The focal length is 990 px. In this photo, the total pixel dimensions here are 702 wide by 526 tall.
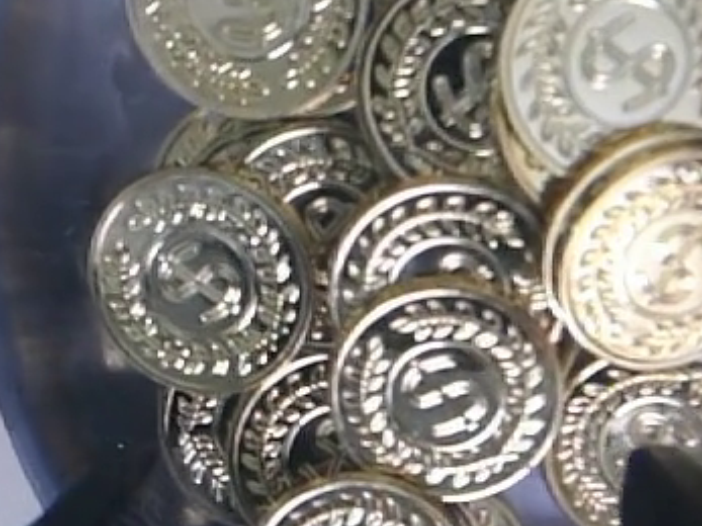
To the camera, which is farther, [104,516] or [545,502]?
[545,502]

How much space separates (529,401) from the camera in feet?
0.474

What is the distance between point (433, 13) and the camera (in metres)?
0.135

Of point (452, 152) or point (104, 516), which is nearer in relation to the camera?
point (104, 516)

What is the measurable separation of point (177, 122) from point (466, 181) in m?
0.043

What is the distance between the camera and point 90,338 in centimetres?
15.1

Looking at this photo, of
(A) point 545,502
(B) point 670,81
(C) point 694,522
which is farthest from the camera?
(A) point 545,502

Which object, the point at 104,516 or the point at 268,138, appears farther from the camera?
the point at 268,138

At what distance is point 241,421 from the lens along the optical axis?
6.01 inches

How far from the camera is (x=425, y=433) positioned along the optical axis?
148mm

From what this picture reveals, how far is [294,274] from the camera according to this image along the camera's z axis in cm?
14.4

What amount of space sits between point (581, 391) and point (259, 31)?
7.1 centimetres

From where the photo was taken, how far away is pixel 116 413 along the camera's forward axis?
6.07 inches

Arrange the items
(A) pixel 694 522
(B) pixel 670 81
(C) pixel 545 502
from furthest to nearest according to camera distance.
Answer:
(C) pixel 545 502
(B) pixel 670 81
(A) pixel 694 522

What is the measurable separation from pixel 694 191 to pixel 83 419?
3.73 inches

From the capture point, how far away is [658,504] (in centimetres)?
9.9

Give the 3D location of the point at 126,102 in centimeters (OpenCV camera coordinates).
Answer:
(-3.3, -2.3, 14.6)

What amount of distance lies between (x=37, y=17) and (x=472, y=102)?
6.1cm

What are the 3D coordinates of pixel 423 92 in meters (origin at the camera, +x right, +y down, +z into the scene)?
(0.010, -0.024, 0.137)

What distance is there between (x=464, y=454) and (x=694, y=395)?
3.5cm

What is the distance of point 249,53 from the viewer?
140mm

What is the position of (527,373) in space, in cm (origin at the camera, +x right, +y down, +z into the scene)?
(2.5, 1.6, 14.3)

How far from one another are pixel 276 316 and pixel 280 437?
20 millimetres
